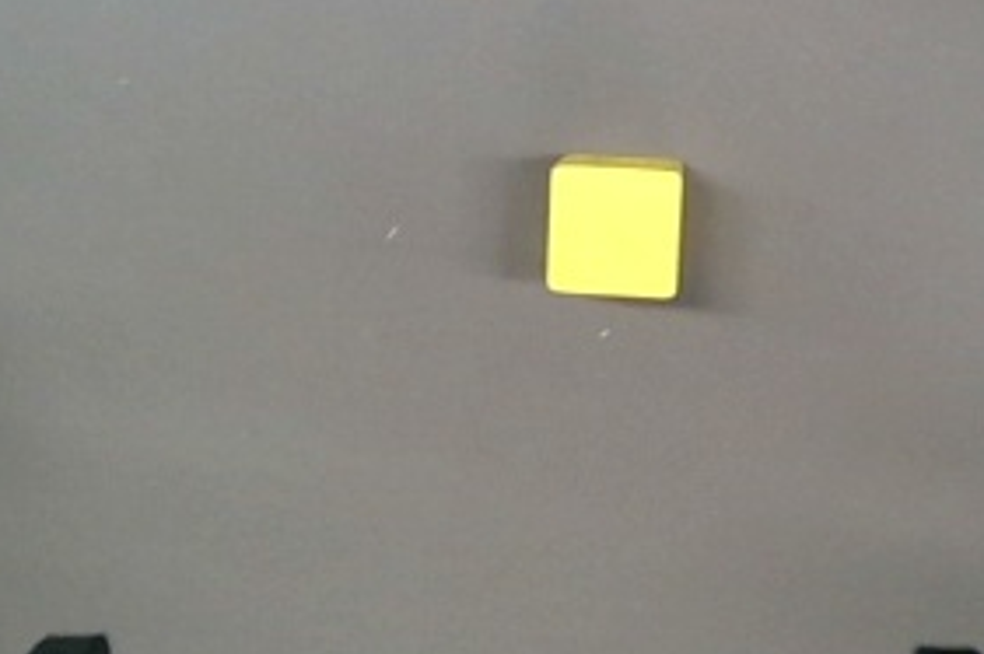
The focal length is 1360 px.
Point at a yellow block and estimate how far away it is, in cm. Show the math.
Location: (614, 229)
Endpoints: (612, 300), (619, 160)
Span in the image = √((619 − 612)² + (300 − 160)²) = 140 px
True span ≈ 5.4 cm
Depth = focal length × true span ÷ span in the image = 1360 × 5.4 ÷ 140 = 52.5 cm
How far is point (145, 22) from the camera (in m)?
0.57
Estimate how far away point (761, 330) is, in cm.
56.9
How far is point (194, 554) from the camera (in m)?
0.59
